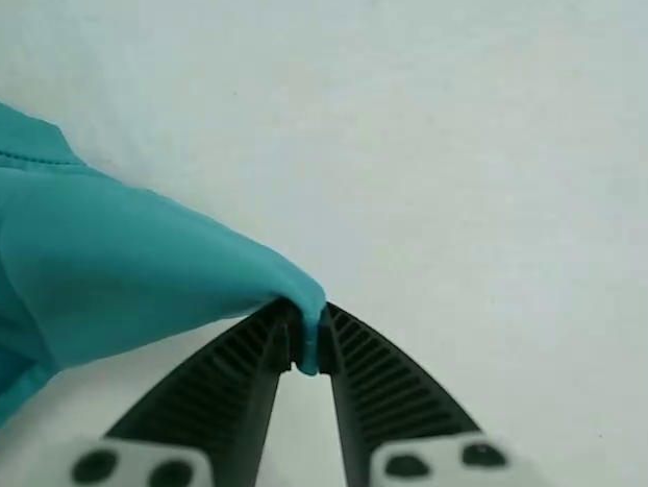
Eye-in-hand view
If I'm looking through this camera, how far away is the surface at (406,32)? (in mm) 194mm.
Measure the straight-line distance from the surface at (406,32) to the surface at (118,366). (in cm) 19.3cm
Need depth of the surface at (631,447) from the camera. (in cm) 22.3cm, roughly.
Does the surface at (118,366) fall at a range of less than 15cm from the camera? no
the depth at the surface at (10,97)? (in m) About 0.199m from the camera.
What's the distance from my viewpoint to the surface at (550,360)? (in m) It's 0.216m away.
